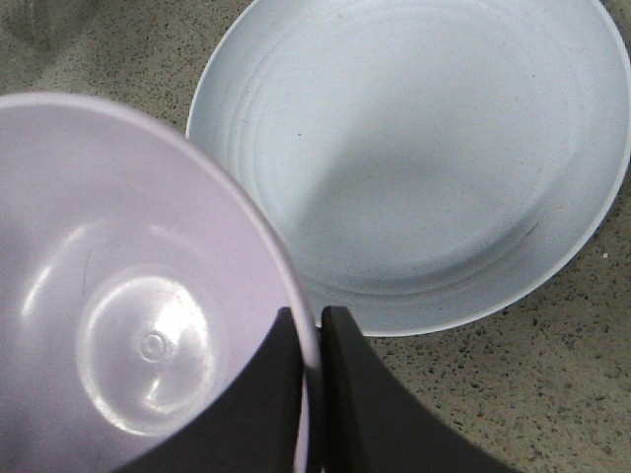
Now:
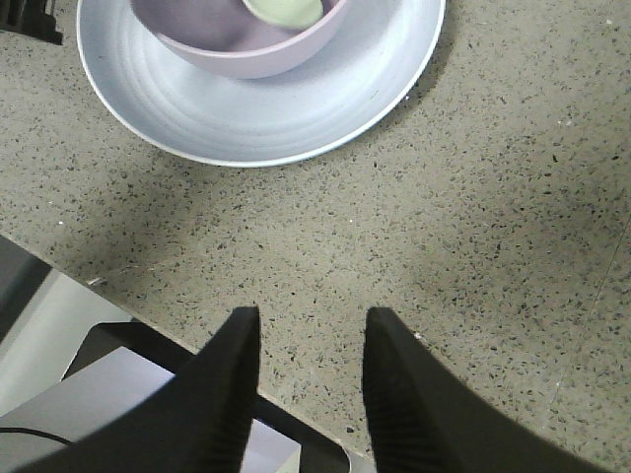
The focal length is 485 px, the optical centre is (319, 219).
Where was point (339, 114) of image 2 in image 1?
[485, 261]
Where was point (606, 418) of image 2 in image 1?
out of view
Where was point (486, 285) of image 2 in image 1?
out of view
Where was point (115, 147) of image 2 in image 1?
hidden
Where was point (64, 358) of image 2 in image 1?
hidden
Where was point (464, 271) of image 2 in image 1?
out of view
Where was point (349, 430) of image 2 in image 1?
out of view
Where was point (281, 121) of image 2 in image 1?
[409, 265]
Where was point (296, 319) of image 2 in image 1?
out of view
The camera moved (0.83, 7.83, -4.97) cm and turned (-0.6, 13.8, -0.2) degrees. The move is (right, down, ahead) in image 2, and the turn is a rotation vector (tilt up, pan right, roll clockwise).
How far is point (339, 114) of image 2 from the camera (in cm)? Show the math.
Same point in image 1: (485, 261)
Lens distortion: small
Corrected for the turn = (485, 261) rotated by (0.6, -13.8, 0.2) degrees = (362, 254)
Shift in y = 254 - 114 = 140 px
Pixels from centre = 254 - 219 = 35 px
Depth = (focal length * move down - pixels from centre * move ahead) / shift = (485 * 7.83 - 35 * (-4.97)) / 140 = (3797.55 - (-173.95)) / 140 = 3971.5 / 140 = 28.4 cm
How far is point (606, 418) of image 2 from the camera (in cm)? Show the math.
Same point in image 1: out of view, so can't triangulate
Estimated depth ~ 23.7 cm
